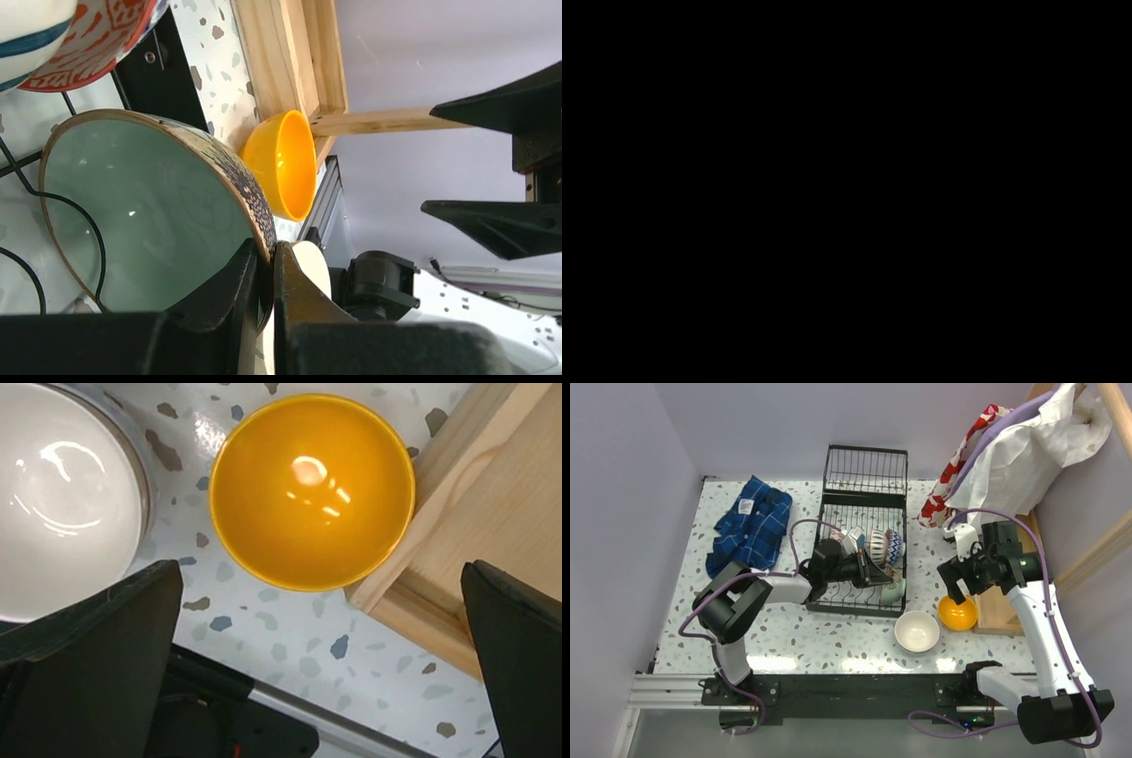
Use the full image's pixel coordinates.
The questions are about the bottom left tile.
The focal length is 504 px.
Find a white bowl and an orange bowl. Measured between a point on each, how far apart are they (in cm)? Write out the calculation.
White bowl: at (18, 488), depth ≈ 30.8 cm
Orange bowl: at (312, 488), depth ≈ 30.5 cm
Gap across the image ≈ 18.2 cm
Depth gap = 30.8 − 30.5 = 0.3 cm
Total distance = √(gap across the image² + depth gap²) = √(18.2² + 0.3²) = 18.2 cm
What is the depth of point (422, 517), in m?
0.285
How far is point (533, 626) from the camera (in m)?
0.098
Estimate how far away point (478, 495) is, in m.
0.335
